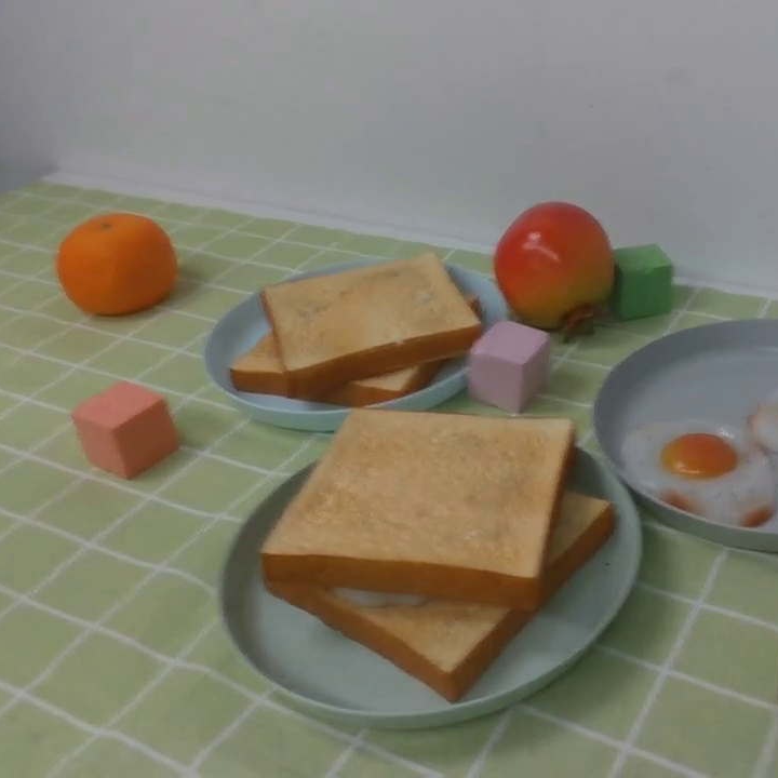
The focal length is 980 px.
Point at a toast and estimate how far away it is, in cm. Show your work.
Position in the image: (418, 517)
Endpoints: (302, 487), (554, 515)
Apparent size = √((554 - 302)² + (515 - 487)²) = 254 px
Physical size ≈ 11.6 cm
Depth = focal length × physical size / apparent size = 980 × 11.6 / 254 = 44.8 cm
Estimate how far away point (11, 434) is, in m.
0.600
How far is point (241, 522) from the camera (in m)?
0.503
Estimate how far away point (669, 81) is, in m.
0.606
